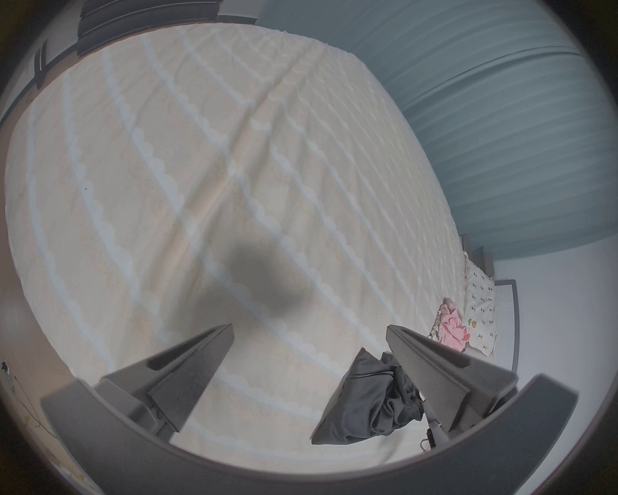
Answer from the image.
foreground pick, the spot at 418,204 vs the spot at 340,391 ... spot at 340,391
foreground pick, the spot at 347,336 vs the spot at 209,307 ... spot at 209,307
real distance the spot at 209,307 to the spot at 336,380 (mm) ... 210
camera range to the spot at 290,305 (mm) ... 189
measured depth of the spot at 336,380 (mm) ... 209
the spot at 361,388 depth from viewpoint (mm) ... 197
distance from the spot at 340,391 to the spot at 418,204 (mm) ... 574
